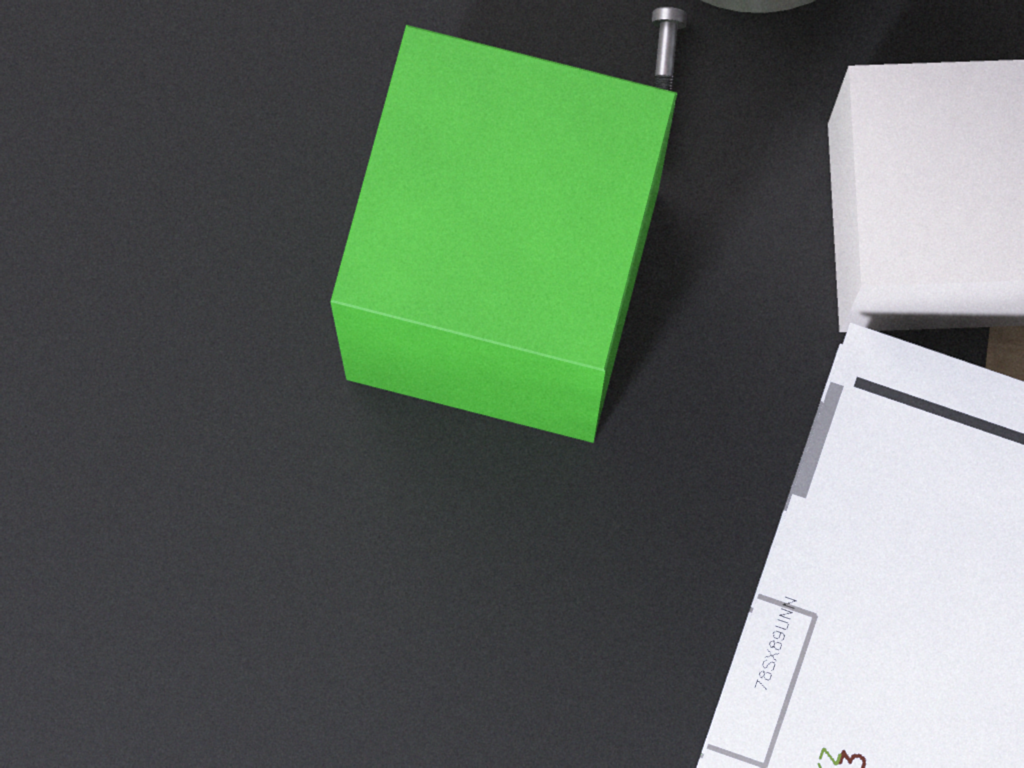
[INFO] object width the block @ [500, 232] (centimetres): 5.6
